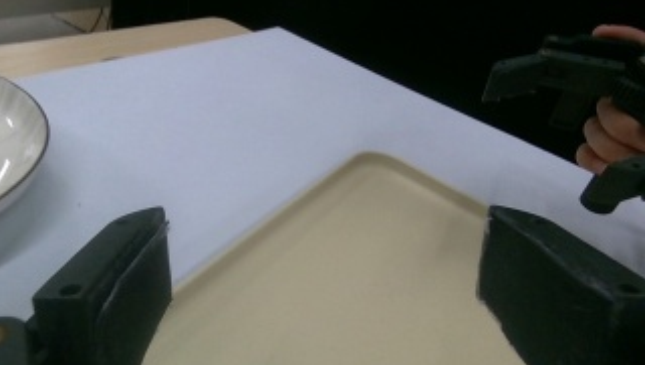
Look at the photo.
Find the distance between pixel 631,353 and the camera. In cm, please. Approximately 7 cm
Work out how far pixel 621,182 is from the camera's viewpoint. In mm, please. Approximately 223 mm
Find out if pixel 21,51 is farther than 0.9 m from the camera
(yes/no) No
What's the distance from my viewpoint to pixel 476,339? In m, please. Approximately 0.25 m
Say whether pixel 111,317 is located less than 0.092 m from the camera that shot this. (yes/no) Yes
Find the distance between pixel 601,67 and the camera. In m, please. Approximately 0.29 m
